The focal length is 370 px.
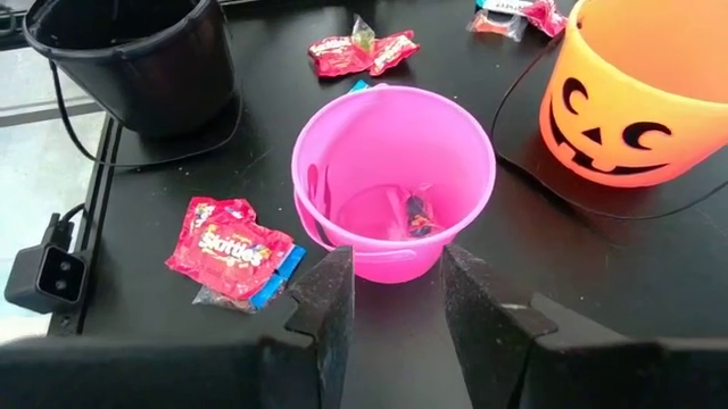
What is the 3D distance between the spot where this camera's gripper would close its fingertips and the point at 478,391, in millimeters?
39

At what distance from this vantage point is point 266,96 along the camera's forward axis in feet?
1.552

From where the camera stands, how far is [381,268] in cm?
28.5

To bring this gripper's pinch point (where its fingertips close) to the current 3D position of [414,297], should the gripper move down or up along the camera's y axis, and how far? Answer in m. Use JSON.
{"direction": "down", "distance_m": 0.066}

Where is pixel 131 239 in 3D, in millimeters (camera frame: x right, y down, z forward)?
(-234, 37, 367)

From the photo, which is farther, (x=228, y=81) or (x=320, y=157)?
(x=228, y=81)

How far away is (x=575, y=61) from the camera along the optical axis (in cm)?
30.9

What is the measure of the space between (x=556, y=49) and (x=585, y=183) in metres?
0.228

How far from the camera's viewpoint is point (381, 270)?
29.4 cm

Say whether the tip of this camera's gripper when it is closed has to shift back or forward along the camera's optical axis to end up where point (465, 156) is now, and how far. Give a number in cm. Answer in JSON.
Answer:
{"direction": "forward", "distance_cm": 18.9}

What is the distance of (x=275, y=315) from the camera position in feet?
0.212

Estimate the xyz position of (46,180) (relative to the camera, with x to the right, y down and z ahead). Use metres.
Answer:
(-1.267, -0.087, 1.453)

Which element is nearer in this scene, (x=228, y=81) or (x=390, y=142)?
(x=390, y=142)

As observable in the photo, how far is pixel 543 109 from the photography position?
1.284 ft

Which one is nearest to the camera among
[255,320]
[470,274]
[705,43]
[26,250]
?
[255,320]

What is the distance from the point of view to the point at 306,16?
565 mm

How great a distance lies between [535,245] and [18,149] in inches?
80.15

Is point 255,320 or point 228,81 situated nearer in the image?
point 255,320

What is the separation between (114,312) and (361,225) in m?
0.237

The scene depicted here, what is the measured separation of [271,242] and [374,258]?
13.1cm

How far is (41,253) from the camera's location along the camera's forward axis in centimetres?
29.7

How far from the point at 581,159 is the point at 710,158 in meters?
0.171

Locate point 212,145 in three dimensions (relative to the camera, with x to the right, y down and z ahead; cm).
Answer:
(-17.7, -6.5, 42.9)

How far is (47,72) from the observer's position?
5.963ft

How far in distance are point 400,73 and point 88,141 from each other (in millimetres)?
1626

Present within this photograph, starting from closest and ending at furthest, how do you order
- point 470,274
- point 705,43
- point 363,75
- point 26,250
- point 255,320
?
point 255,320
point 470,274
point 26,250
point 705,43
point 363,75

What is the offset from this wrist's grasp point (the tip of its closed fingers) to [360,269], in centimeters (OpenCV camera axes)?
(-1.4, 3.8, 20.1)
